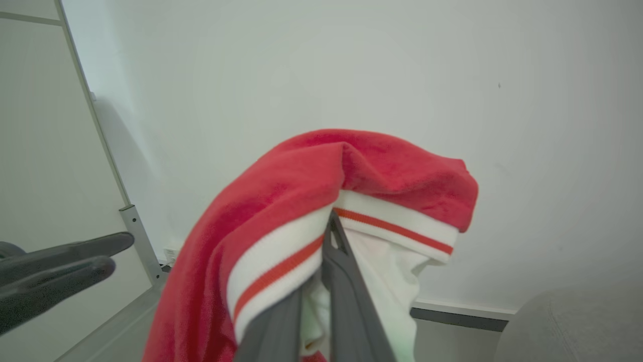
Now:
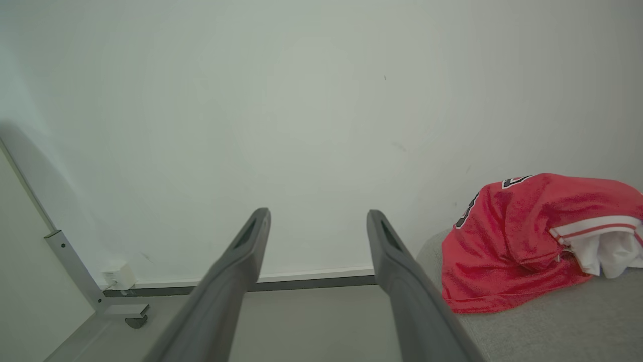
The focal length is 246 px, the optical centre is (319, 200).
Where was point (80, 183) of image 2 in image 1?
[157, 163]
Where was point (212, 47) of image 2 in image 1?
[302, 37]
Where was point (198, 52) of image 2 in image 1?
[286, 42]
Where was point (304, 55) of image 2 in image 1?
[403, 50]
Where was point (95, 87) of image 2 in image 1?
[182, 72]
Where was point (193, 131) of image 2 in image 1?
[268, 125]
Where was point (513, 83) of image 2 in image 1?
out of view
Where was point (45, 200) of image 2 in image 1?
[125, 175]
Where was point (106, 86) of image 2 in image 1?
[192, 72]
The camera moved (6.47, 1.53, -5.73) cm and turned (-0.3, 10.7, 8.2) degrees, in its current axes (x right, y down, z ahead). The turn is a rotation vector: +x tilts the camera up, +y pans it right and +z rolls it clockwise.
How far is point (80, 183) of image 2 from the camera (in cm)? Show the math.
In image 1: (157, 163)
Lens distortion: too large to triangulate
Depth by eye ≈ 77.4 cm
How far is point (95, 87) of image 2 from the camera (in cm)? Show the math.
In image 1: (182, 72)
Lens distortion: too large to triangulate
Depth by eye ≈ 63.1 cm
